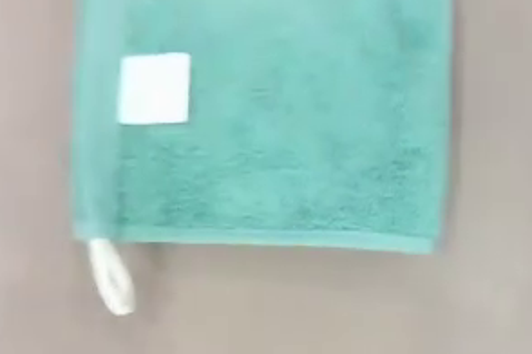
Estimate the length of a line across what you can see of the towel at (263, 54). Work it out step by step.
Physical span ≈ 17.3 cm
Endpoints: (76, 54), (451, 54)
Span in the image = 451 - 76 = 375 px
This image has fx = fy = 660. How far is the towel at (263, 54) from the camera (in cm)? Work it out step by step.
Distance = focal length · physical span / span in the image = 660 · 17.3 / 375 = 30.4 cm
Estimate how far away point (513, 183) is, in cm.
31.3
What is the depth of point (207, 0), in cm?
29.2
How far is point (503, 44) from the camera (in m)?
0.311
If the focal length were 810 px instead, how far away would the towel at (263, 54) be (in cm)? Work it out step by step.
Distance = focal length · physical span / span in the image = 810 · 17.3 / 375 = 37.4 cm
